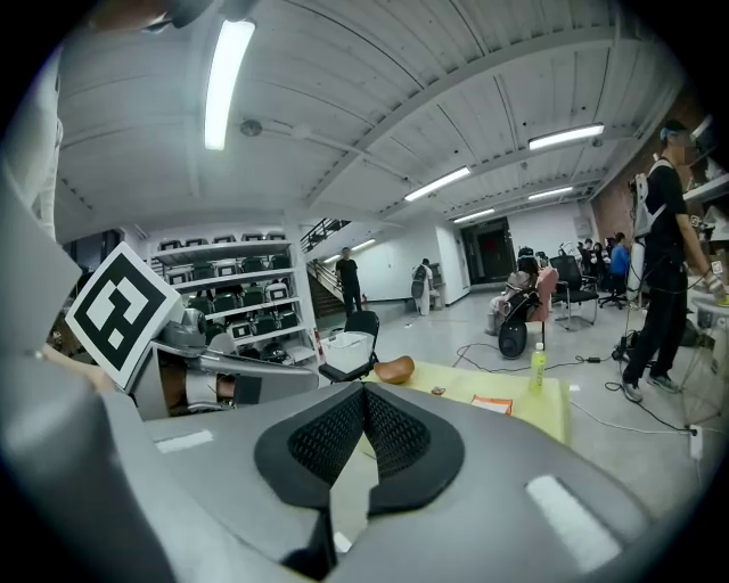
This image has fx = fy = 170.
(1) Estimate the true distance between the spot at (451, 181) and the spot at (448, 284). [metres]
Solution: 2.74m
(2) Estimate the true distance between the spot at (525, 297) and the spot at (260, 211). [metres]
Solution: 3.99m
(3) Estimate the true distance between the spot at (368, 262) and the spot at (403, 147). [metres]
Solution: 4.59m
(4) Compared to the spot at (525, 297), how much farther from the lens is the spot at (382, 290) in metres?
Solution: 4.97m
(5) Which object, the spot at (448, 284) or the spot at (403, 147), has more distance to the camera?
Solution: the spot at (448, 284)
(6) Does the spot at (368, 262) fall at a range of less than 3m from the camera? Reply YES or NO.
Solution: NO
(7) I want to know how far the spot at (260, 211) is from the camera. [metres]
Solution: 2.65m
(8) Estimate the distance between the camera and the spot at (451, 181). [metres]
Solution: 2.77m
